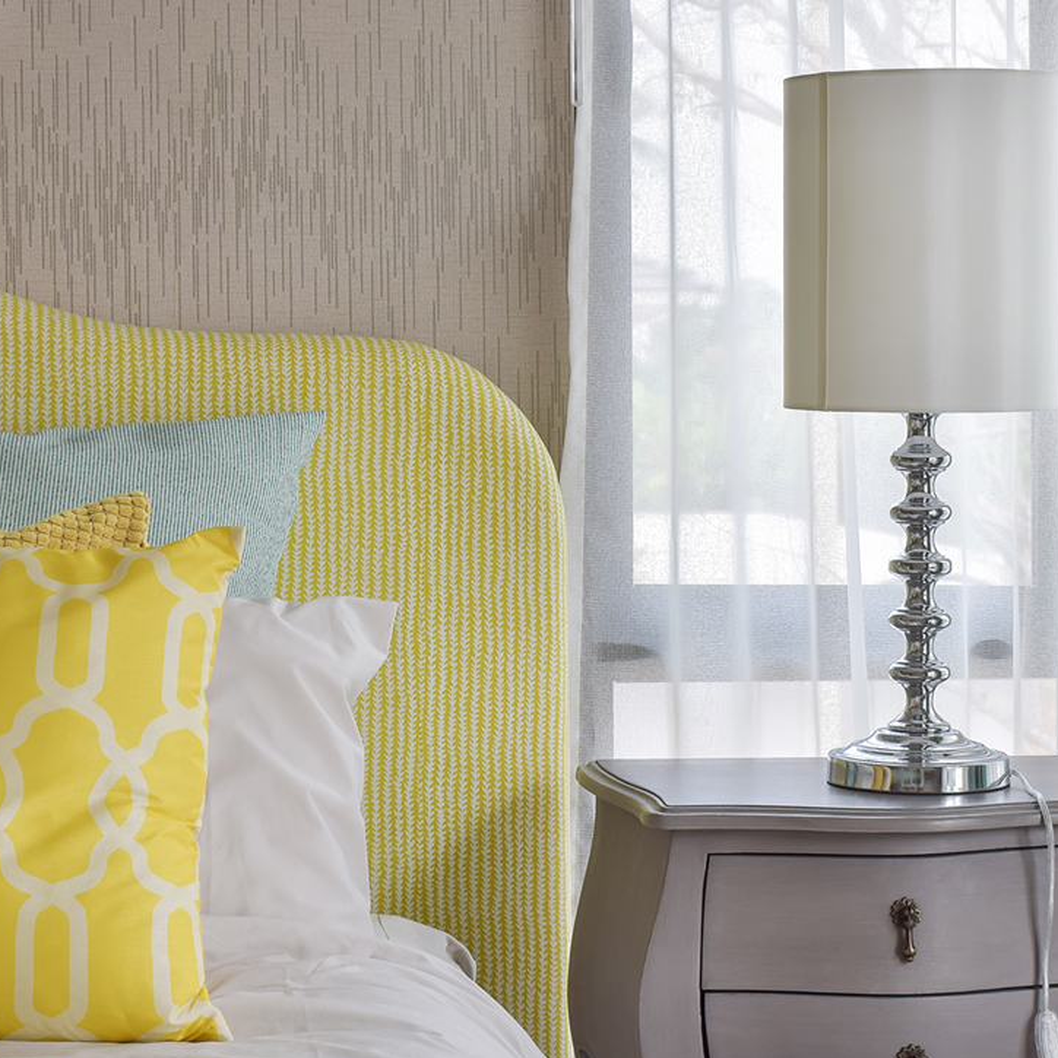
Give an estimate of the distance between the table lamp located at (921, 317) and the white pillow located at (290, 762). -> 0.67m
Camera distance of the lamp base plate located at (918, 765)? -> 1.99m
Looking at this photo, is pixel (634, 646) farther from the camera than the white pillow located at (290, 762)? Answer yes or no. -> yes
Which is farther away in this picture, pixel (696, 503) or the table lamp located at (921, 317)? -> pixel (696, 503)
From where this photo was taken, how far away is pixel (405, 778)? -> 2.20m
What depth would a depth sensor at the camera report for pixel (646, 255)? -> 2.27m
